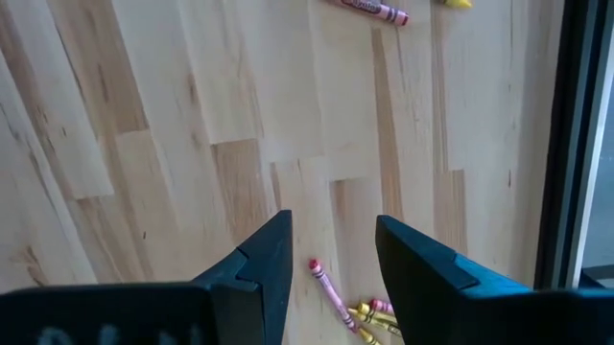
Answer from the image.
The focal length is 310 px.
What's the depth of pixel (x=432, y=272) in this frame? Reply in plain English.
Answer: Pixel (x=432, y=272) sits about 0.068 m away.
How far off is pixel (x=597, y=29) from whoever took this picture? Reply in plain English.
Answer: The camera is 0.218 m from pixel (x=597, y=29).
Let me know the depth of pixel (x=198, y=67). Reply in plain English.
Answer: 0.231 m or so.
